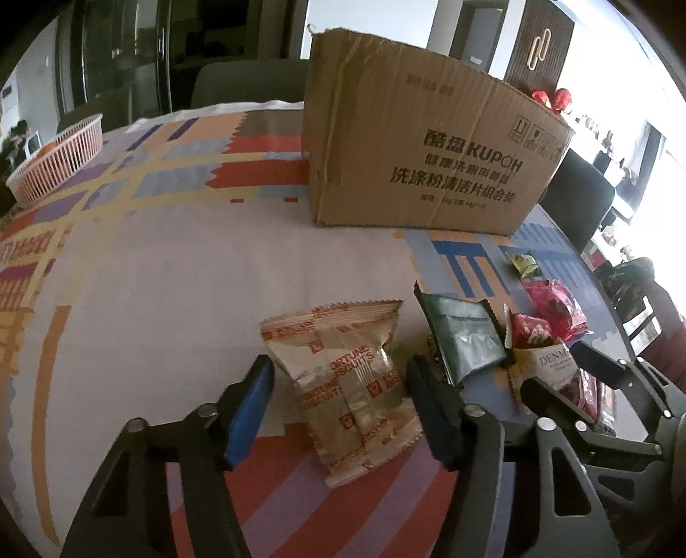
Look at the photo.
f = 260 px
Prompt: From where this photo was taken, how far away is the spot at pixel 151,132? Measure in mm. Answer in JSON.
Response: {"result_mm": 338}

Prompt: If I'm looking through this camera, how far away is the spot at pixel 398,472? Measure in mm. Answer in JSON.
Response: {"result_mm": 107}

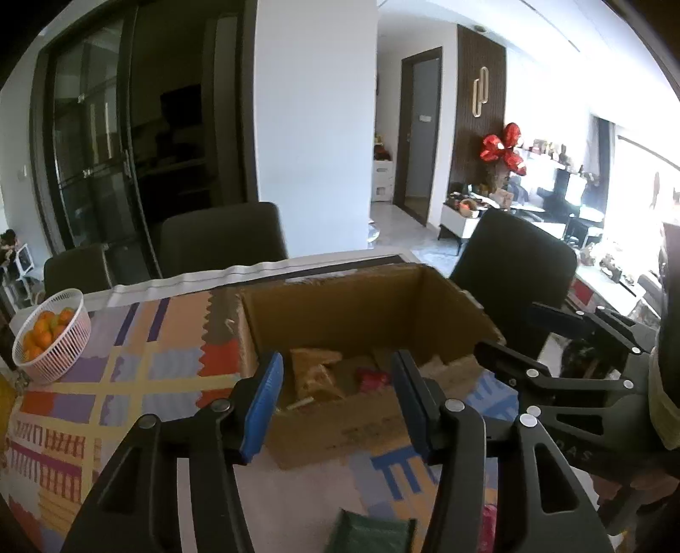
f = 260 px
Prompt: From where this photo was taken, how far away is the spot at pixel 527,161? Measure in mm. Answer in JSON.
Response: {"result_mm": 2161}

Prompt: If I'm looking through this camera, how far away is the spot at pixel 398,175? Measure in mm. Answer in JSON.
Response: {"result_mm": 3245}

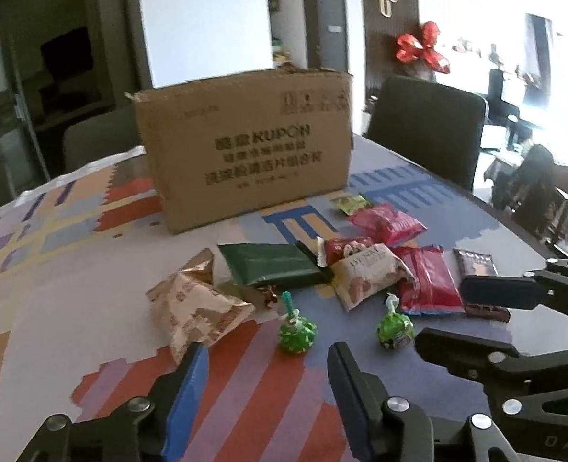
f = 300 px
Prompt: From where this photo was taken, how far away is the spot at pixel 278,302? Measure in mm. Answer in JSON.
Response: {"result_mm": 221}

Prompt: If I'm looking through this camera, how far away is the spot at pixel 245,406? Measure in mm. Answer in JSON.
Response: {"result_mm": 151}

